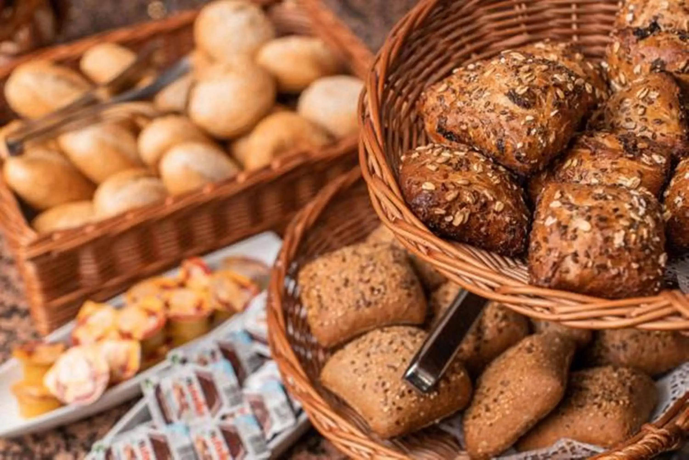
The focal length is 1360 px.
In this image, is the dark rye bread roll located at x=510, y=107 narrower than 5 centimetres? no
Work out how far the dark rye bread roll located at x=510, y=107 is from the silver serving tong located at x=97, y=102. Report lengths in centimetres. About 49.4 centimetres.
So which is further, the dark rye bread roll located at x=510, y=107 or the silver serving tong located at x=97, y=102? The silver serving tong, by depth.
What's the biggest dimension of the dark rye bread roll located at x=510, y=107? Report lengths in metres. Looks like 0.108 metres.
